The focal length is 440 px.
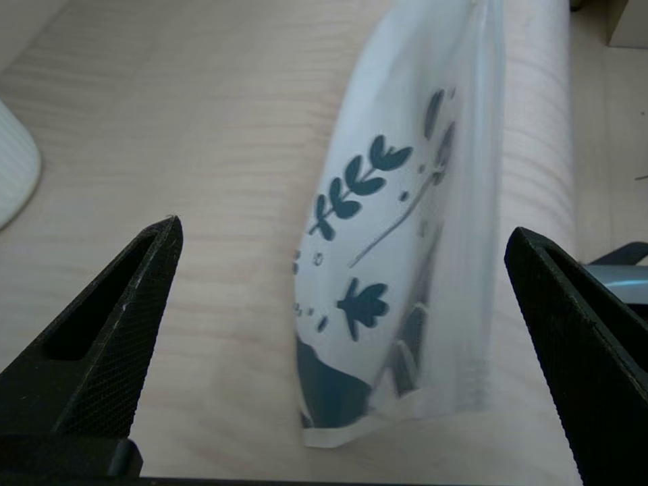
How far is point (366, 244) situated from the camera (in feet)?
0.601

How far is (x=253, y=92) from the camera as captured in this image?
0.823ft

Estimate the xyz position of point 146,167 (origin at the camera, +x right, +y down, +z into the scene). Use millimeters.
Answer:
(-93, -40, 227)

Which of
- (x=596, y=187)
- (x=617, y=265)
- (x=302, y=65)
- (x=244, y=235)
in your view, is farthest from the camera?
(x=596, y=187)

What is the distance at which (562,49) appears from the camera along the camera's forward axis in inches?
10.01

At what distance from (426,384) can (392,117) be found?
12.8 cm

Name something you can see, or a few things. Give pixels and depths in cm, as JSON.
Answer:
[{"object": "printed bag", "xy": [397, 243], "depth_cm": 18.3}]

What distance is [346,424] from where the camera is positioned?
0.146 m

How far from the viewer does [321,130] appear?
0.745 ft

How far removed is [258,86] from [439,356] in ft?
0.593

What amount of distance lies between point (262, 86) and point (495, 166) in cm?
13.6

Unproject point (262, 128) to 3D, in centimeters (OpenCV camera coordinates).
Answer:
(-3.3, -6.1, 23.3)

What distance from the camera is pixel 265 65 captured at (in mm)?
264

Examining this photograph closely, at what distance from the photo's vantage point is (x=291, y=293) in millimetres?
177

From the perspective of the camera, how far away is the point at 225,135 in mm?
233

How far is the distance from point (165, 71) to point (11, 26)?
13.5cm

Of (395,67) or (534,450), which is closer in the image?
(534,450)

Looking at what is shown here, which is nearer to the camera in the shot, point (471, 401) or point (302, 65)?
point (471, 401)
